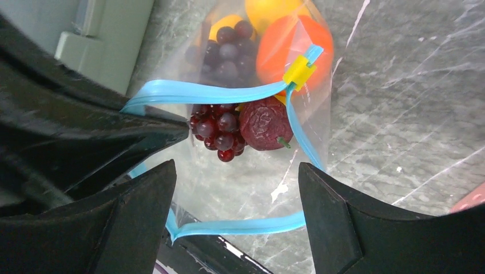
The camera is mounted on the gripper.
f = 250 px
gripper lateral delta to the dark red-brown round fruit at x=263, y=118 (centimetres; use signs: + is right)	2.1
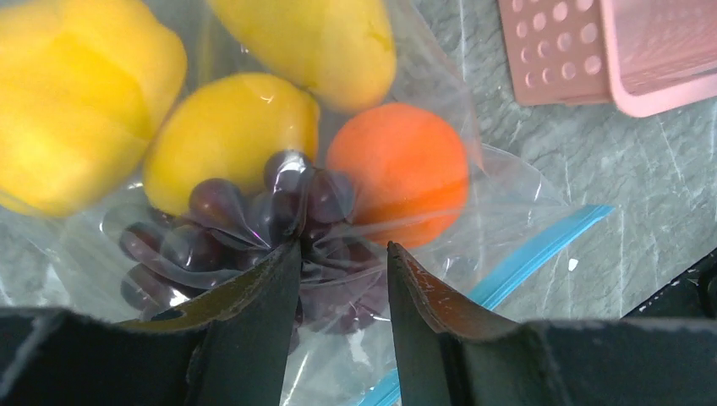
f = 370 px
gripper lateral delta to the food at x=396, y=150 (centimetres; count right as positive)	2.3
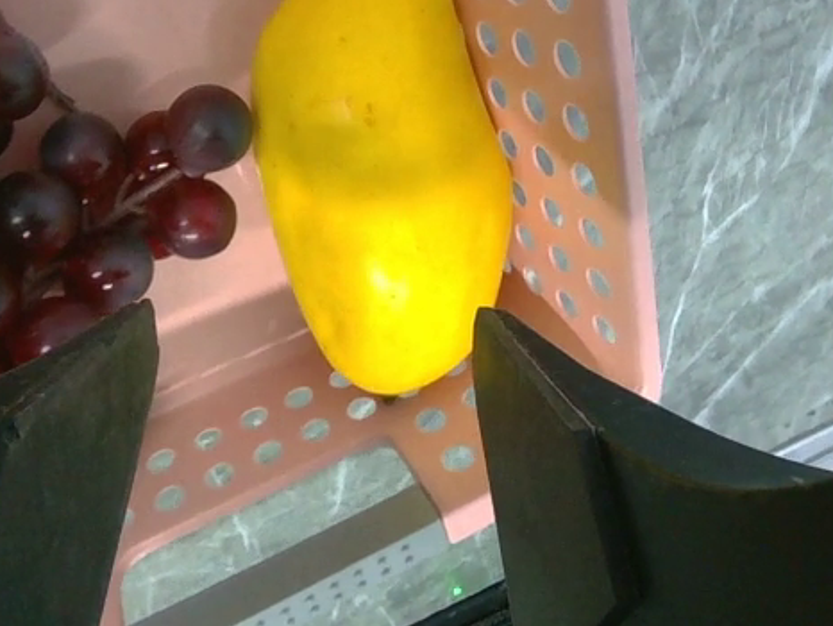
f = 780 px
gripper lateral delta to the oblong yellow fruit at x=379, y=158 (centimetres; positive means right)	1.4
